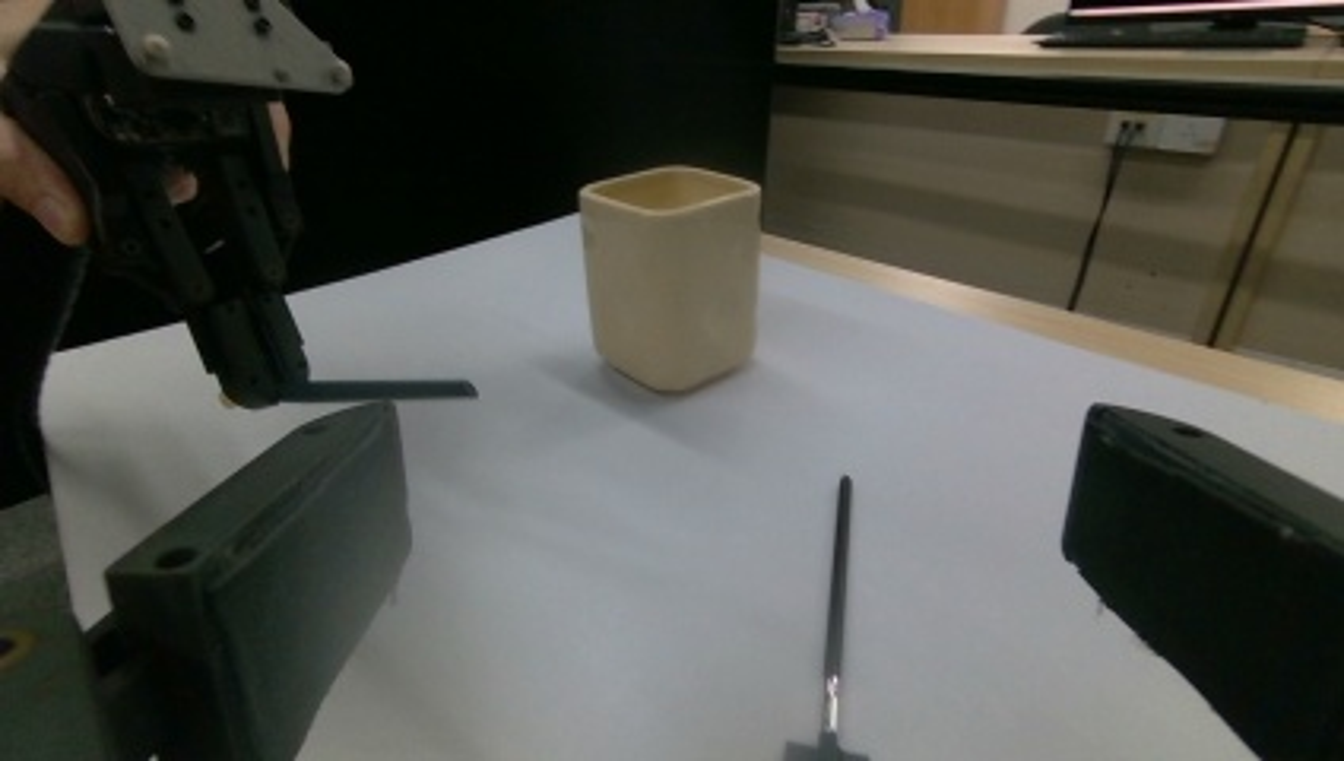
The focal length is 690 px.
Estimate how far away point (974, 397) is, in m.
0.384
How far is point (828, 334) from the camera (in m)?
0.462
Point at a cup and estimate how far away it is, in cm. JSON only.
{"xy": [670, 277], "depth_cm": 35.9}
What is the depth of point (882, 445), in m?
0.350
